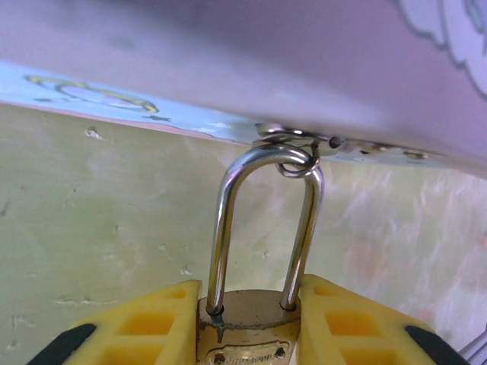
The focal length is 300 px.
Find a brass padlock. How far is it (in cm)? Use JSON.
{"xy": [247, 327], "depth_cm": 7.3}
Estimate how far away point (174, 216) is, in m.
0.100
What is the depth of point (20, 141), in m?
0.072
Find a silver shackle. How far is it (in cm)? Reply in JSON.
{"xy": [278, 153], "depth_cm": 6.0}
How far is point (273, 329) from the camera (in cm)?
7.4
